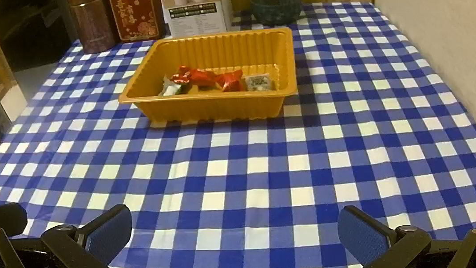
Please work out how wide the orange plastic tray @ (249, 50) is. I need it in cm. 27.1 cm.
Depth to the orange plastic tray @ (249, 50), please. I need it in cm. 61.9 cm.
